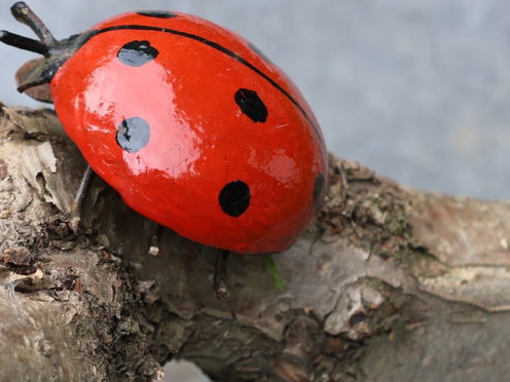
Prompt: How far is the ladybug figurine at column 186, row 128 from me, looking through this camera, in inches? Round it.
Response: Approximately 12 in.

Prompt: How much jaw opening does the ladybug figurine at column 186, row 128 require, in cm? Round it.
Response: Approximately 6 cm.

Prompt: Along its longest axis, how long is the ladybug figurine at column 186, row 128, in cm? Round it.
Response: Approximately 9 cm.

